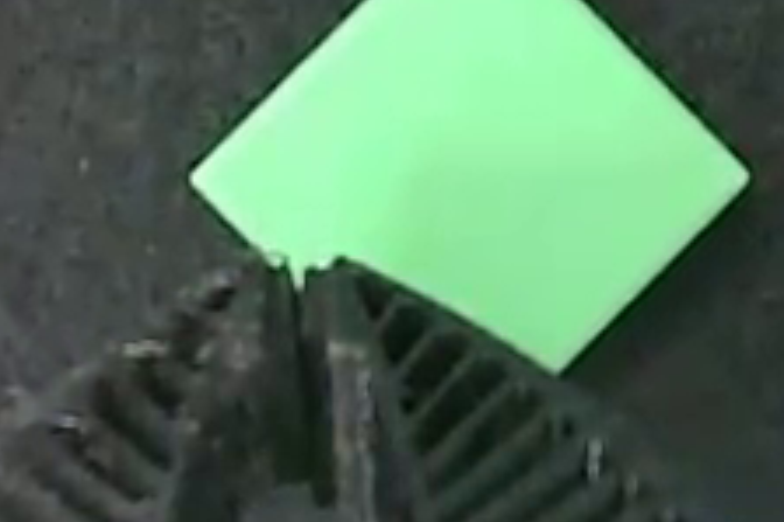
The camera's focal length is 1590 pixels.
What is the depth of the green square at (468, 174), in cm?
13.8
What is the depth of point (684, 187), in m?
0.14
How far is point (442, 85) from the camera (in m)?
0.14
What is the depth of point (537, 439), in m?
0.11
